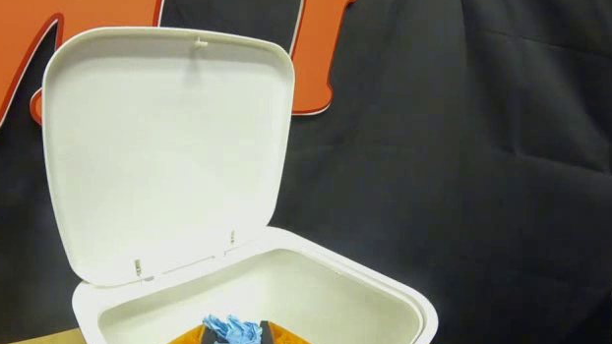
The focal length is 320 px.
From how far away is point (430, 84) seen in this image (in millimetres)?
629

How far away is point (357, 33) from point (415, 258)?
54.3 cm

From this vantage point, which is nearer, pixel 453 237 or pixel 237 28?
pixel 237 28

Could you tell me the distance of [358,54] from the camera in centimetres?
55.8

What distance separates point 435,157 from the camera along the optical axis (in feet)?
2.12

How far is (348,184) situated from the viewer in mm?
628

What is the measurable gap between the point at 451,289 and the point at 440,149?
0.35 meters

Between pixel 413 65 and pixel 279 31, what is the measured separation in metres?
0.35

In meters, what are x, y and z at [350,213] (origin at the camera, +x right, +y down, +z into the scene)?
(0.096, 0.098, 0.654)

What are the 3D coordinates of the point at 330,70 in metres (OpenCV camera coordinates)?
(0.048, -0.197, 0.517)

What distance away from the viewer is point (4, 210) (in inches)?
8.13

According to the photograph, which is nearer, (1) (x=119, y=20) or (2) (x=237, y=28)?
(1) (x=119, y=20)

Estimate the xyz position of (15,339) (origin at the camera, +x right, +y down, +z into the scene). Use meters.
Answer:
(-0.375, 0.257, 0.223)

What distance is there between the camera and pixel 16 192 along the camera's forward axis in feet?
0.70

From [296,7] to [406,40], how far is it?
308 millimetres

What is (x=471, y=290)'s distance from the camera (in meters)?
0.59

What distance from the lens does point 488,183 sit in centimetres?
58.2

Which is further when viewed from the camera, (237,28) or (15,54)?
(237,28)

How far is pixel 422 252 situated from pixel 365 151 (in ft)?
0.93

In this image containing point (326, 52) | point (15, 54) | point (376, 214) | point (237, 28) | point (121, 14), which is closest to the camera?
point (15, 54)

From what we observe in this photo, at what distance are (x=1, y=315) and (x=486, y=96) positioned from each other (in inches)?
36.13

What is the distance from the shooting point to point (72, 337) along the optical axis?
288mm

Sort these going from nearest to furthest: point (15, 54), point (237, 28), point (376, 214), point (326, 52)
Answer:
1. point (15, 54)
2. point (237, 28)
3. point (326, 52)
4. point (376, 214)
